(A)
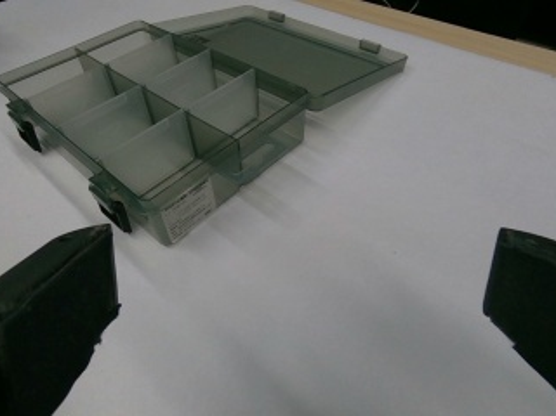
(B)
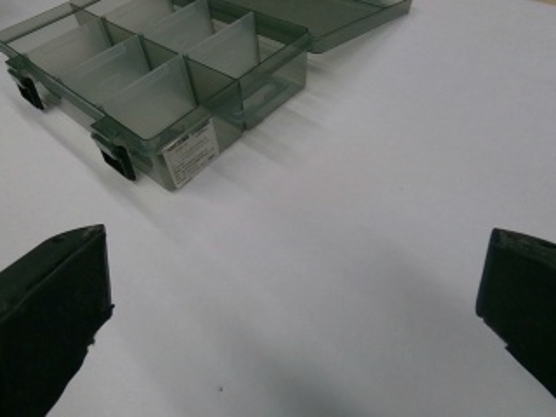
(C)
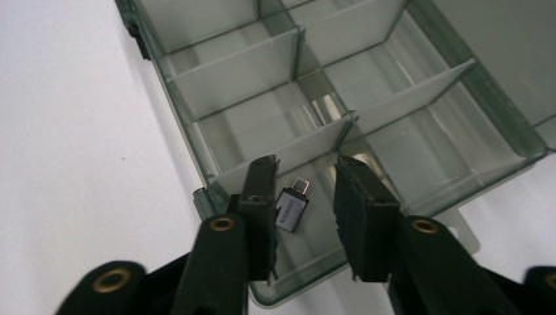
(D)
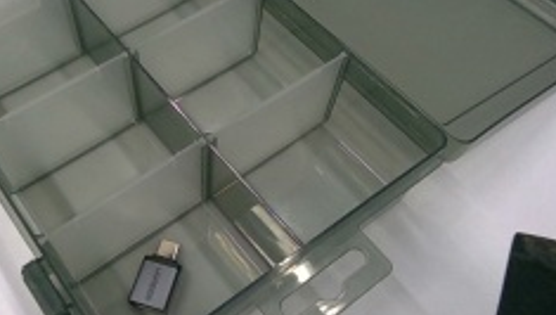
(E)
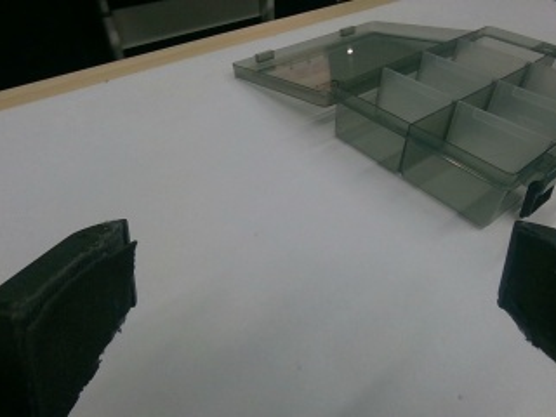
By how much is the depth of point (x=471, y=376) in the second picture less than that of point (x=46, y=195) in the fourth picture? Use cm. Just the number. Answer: 4.6
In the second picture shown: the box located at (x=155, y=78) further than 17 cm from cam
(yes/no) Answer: yes
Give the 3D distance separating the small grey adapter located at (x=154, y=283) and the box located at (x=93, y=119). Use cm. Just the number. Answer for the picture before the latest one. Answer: 7.0
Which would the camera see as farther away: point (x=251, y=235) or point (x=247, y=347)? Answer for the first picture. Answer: point (x=251, y=235)
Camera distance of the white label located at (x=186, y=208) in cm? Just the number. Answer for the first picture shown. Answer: 20.9
